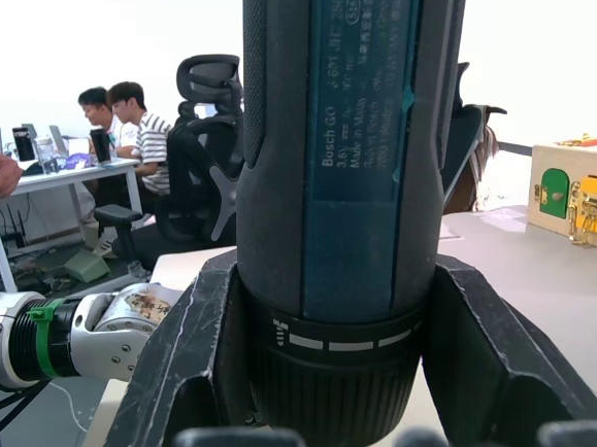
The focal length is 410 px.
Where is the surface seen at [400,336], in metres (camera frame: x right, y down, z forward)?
(0.018, 0.020, 0.072)

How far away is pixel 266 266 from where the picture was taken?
6.9cm

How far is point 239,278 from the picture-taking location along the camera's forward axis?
3.04 inches

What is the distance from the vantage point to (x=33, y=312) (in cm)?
28.7

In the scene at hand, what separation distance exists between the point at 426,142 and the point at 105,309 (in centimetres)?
28.8

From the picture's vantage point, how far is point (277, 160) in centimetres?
6.3

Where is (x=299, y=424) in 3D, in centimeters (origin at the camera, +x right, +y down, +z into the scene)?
(0.0, 3.9, 8.0)

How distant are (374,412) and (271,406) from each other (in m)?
0.020

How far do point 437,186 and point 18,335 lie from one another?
1.039 feet

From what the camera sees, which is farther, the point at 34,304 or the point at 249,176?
the point at 34,304

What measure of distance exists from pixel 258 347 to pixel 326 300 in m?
0.019

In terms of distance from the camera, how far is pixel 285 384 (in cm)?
7.7

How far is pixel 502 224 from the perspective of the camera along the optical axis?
26.50 inches

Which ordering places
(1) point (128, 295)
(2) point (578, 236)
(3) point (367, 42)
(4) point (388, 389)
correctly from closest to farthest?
1. (3) point (367, 42)
2. (4) point (388, 389)
3. (1) point (128, 295)
4. (2) point (578, 236)

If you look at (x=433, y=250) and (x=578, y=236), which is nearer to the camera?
(x=433, y=250)

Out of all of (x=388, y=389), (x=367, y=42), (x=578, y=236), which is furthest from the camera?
(x=578, y=236)

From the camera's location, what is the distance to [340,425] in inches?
3.09

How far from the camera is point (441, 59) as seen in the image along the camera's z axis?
0.059 m

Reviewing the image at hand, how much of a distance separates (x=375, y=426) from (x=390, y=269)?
0.119ft

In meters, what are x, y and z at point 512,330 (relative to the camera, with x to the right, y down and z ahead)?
(0.033, 0.016, 0.062)

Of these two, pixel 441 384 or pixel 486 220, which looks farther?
pixel 486 220

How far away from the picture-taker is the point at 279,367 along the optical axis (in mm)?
75
